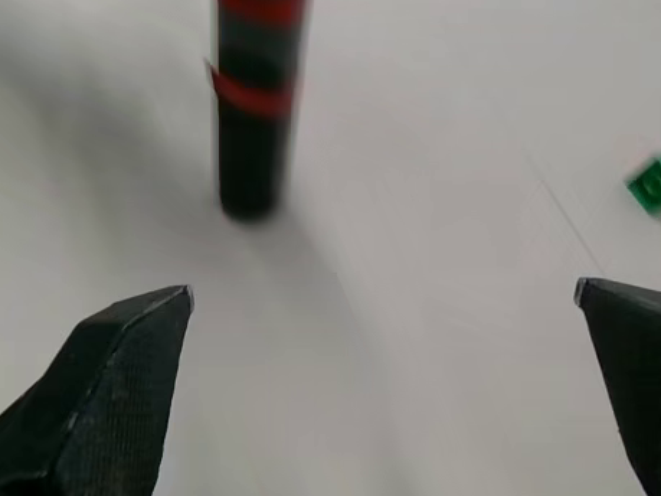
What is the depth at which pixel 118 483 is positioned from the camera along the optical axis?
6.9cm

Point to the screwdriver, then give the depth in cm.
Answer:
(258, 90), 21.8 cm

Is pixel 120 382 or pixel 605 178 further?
pixel 605 178

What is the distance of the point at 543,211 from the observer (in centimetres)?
36.7

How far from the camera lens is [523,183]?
37.5 cm

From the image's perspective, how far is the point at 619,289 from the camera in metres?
0.093

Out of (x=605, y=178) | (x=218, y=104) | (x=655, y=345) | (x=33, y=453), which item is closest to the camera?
(x=33, y=453)

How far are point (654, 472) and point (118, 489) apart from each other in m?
0.071

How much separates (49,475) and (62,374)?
14mm

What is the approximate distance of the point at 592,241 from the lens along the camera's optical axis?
1.200ft

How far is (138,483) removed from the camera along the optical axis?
0.245ft

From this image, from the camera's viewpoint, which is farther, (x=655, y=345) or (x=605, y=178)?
(x=605, y=178)

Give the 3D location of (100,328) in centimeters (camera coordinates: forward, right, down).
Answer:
(7.5, -3.0, 1.1)

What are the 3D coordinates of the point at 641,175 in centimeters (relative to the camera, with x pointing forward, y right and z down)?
(40.5, 22.2, -5.2)

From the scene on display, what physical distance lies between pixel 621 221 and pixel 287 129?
0.848 ft

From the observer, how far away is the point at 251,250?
0.282m

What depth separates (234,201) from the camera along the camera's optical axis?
0.276 m
